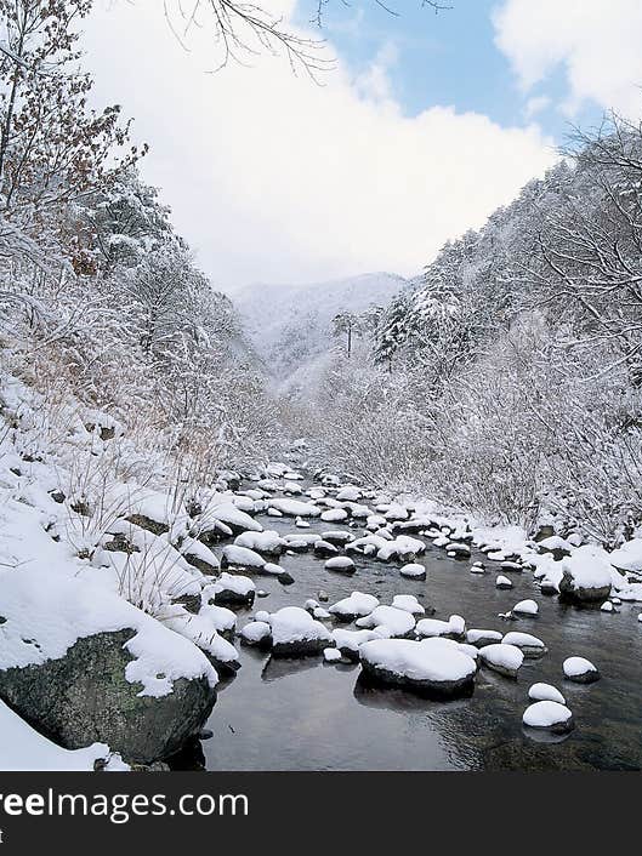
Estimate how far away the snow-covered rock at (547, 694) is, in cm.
564.5
